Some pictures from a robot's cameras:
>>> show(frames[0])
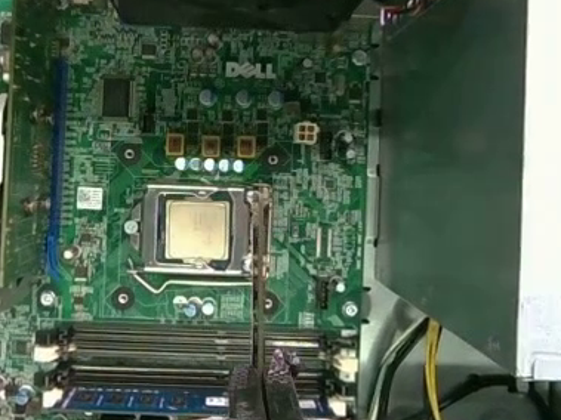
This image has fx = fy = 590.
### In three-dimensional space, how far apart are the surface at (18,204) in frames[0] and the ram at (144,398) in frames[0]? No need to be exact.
0.12m

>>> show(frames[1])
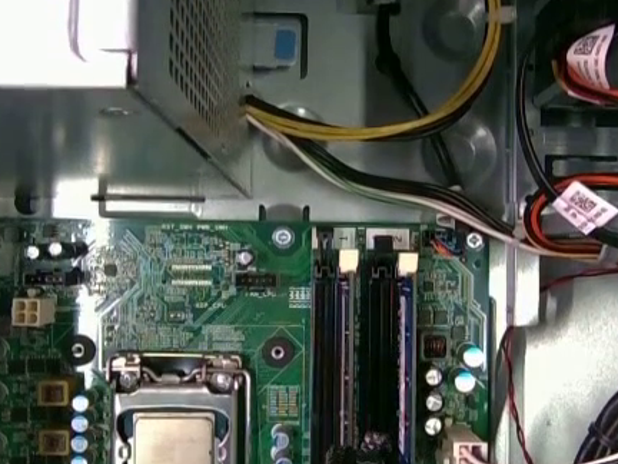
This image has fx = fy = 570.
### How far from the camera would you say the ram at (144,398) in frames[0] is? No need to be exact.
0.29m

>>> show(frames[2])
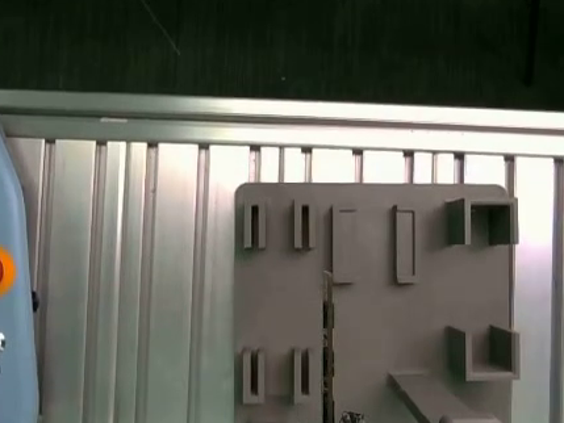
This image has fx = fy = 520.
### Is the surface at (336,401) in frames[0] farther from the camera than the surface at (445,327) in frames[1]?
Yes

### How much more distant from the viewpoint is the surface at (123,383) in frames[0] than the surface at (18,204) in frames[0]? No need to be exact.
0.06m

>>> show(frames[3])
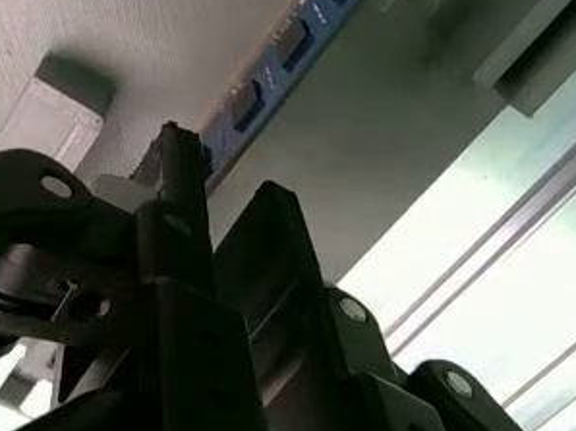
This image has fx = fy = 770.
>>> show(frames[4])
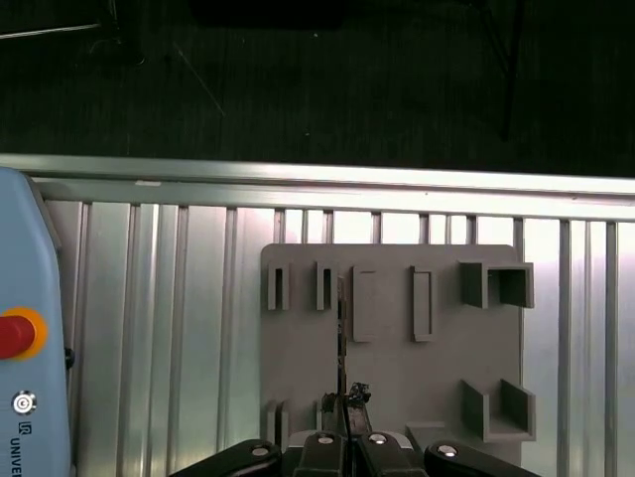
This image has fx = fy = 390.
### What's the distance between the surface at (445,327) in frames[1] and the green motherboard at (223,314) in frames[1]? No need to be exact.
0.09m

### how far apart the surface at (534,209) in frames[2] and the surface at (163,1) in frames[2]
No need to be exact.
1.09m

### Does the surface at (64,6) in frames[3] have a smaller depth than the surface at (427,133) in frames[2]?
Yes

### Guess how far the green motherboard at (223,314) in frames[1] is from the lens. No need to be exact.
0.22m

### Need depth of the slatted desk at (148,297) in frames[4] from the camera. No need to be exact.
0.31m

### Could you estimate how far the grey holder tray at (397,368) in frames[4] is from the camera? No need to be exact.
0.31m

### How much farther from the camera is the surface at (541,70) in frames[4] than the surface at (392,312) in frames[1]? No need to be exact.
0.94m

